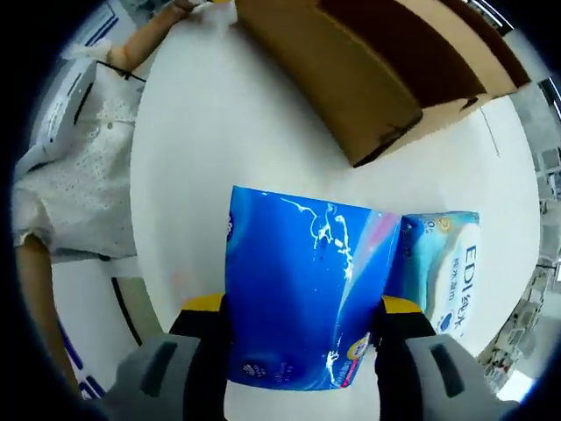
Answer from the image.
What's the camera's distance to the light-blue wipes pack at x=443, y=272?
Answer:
8.9 centimetres
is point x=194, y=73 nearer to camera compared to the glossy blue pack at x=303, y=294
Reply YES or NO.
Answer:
NO
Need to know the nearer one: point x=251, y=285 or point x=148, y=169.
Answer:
point x=251, y=285
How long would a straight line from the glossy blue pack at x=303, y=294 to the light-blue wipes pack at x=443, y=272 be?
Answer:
9.5 centimetres
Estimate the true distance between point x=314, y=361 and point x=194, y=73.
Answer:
27.5 centimetres
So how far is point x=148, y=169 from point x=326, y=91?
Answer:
17.0 centimetres
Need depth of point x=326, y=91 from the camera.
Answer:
11.3 centimetres
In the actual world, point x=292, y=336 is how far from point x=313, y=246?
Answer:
4.7 centimetres
